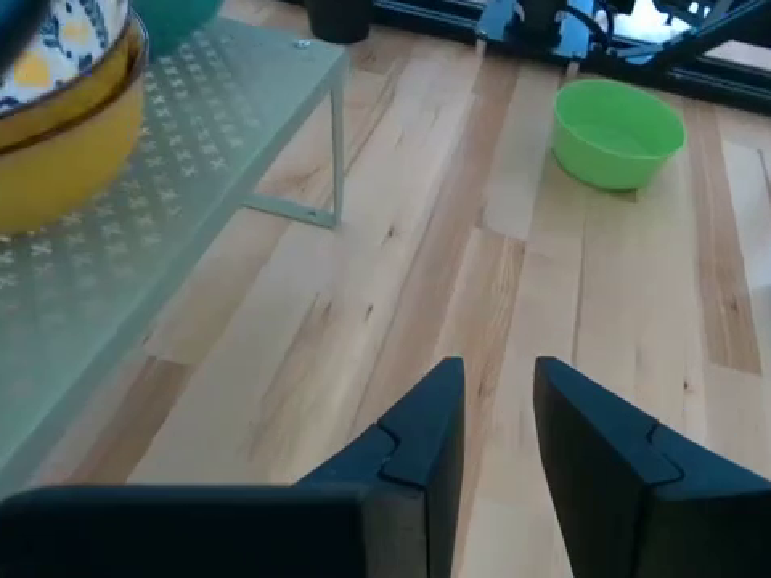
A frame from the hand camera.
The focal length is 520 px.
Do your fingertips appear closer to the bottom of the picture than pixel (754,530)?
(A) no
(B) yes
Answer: A
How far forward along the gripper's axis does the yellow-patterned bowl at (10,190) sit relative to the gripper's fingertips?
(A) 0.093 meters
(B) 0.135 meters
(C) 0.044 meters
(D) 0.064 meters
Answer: C
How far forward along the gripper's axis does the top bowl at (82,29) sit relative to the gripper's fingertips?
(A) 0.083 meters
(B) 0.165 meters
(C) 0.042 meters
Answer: A
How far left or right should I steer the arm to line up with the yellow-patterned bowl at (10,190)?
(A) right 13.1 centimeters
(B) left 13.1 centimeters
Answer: B
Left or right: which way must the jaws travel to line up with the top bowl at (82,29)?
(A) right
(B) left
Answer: B
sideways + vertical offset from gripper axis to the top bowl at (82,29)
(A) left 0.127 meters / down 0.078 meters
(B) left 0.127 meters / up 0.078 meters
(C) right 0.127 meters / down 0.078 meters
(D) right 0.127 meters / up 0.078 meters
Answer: B
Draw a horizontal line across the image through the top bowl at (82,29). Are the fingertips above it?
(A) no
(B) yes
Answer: A
